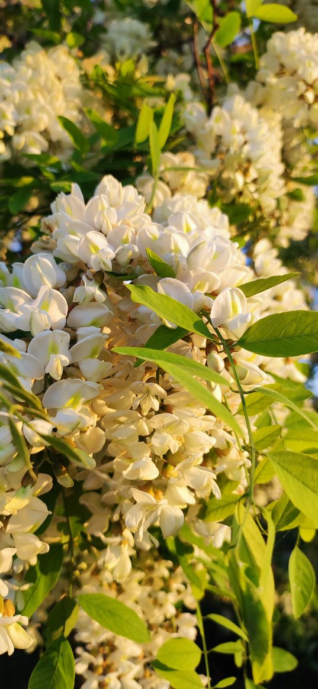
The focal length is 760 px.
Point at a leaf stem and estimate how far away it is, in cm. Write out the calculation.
Location: (69, 543)
Opposite edges: (63, 488), (71, 594)
Size in pixels = √((71 - 63)² + (594 - 488)²) = 106 px
Real size ≈ 3.9 cm
Distance = focal length × real size / size in pixels = 760 × 3.9 / 106 = 28.0 cm
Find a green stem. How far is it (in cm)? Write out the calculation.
Location: (249, 430)
Opposite edges: (218, 329), (238, 540)
Size in pixels = √((238 - 218)² + (540 - 329)²) = 212 px
Real size ≈ 6.0 cm
Distance = focal length × real size / size in pixels = 760 × 6.0 / 212 = 21.5 cm
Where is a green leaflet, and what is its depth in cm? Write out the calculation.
Location: (188, 381)
Opposite edges: (115, 347), (242, 431)
Size in pixels = √((242 - 115)² + (431 - 347)²) = 152 px
Real size ≈ 4.0 cm
Distance = focal length × real size / size in pixels = 760 × 4.0 / 152 = 20.0 cm
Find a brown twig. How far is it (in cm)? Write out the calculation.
Location: (199, 61)
Opposite edges: (195, 19), (208, 104)
Size in pixels = √((208 - 195)² + (104 - 19)²) = 86 px
Real size ≈ 4.9 cm
Distance = focal length × real size / size in pixels = 760 × 4.9 / 86 = 43.3 cm
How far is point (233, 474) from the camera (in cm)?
27.8
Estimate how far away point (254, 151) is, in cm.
38.1
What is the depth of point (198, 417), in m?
0.246
